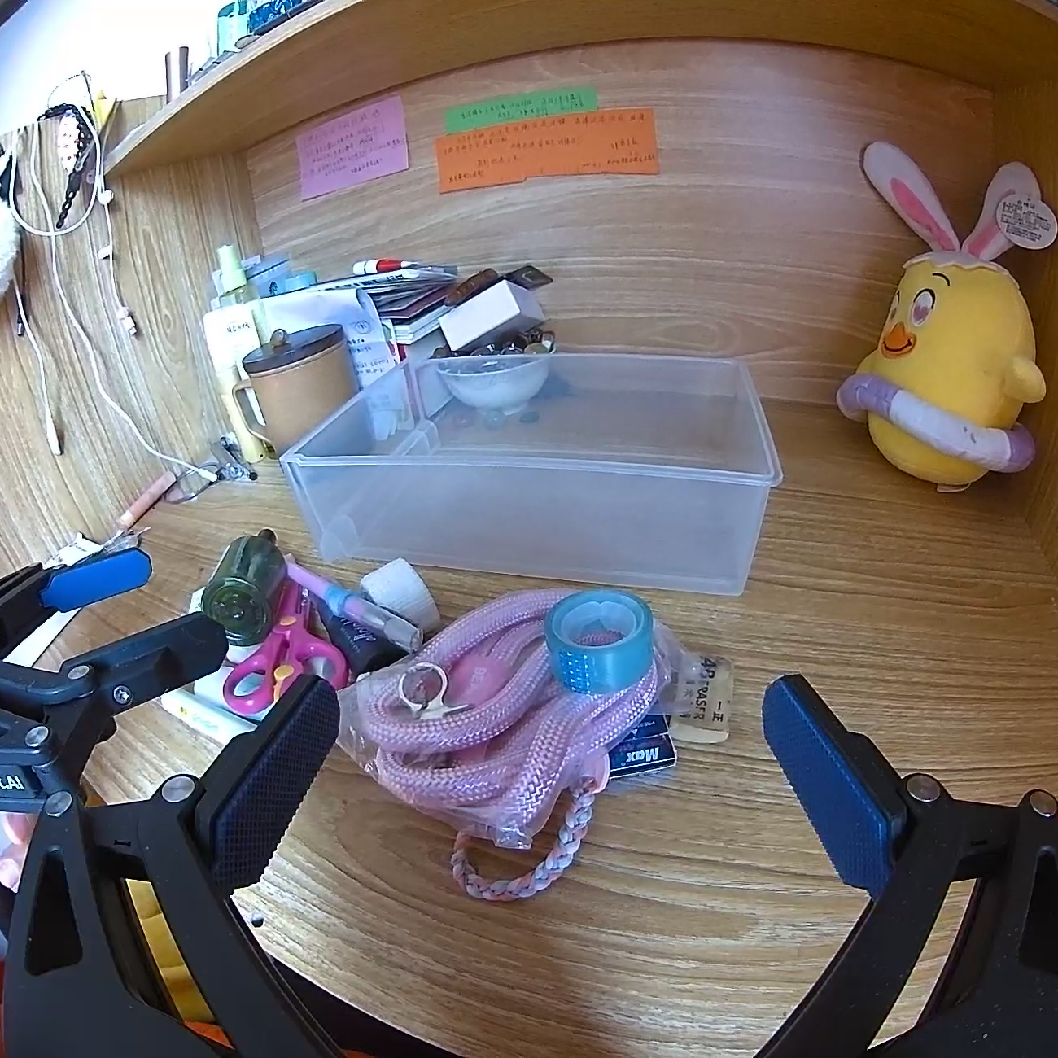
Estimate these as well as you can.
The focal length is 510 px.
**Question:** To place the dark green bottle at the horizontal centre of the image, should we move it left or right?
Options: left | right
**Answer:** right

**Question:** What horizontal direction, left or right, takes the blue tape roll near (588, 670) to the dark green bottle in this picture?
Options: right | left
**Answer:** left

**Question:** Down or up in the picture: which way must the brown mug go to end up at the dark green bottle?
Options: down | up
**Answer:** down

